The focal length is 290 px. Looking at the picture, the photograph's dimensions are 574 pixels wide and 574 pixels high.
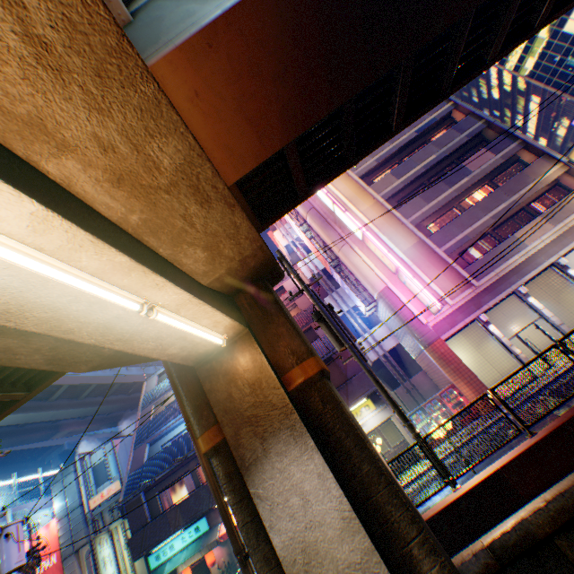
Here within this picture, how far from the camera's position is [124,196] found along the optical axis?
3.47 meters

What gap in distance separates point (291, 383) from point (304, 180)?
5.53m

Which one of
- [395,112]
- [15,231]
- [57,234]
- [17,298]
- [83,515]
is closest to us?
[15,231]

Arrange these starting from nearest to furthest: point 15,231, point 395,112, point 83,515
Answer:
point 15,231 < point 395,112 < point 83,515

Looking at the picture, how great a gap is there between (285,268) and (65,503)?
26.1 meters

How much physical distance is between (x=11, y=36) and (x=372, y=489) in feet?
23.9

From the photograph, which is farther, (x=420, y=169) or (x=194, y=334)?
(x=420, y=169)

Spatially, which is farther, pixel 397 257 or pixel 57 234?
pixel 397 257

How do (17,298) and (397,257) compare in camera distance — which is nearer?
(17,298)

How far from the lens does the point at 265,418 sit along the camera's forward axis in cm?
577

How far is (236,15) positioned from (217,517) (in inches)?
889

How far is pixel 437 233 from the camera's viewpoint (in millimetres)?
19875

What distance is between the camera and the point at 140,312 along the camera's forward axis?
4.03m

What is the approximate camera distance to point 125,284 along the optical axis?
145 inches

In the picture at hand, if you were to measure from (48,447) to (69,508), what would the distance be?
1380 inches

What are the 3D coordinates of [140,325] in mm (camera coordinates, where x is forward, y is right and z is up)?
(4438, -2267, -589)

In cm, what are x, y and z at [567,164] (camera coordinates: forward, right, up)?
(1905, 1860, 812)

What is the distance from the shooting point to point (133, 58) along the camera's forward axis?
2584 millimetres

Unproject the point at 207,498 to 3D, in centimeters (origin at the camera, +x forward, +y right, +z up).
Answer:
(1705, -471, -1255)

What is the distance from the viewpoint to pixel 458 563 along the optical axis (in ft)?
19.9

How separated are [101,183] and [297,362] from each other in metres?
4.81

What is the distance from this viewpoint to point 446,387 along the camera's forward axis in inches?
684

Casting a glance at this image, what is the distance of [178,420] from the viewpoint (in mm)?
21375
